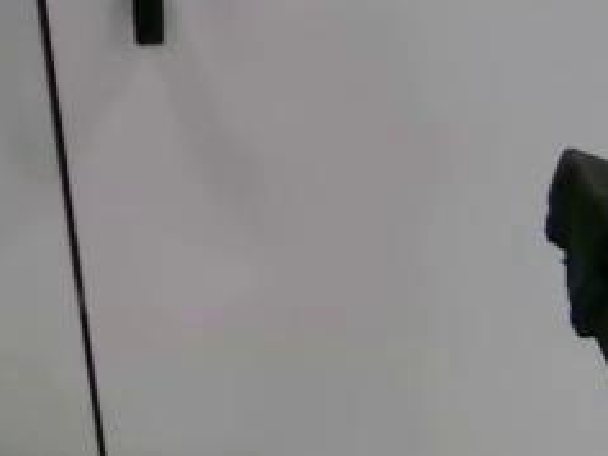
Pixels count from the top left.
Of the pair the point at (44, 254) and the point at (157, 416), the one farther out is the point at (157, 416).
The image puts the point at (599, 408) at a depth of 42.2 centimeters.
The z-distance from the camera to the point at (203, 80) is 27.2 centimeters.
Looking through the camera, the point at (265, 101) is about 28.1 centimeters away.
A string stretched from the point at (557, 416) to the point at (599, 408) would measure 1.9 centimeters.
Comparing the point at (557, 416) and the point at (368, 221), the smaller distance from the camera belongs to the point at (368, 221).
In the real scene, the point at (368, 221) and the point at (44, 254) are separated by 12.3 centimeters, point to point.
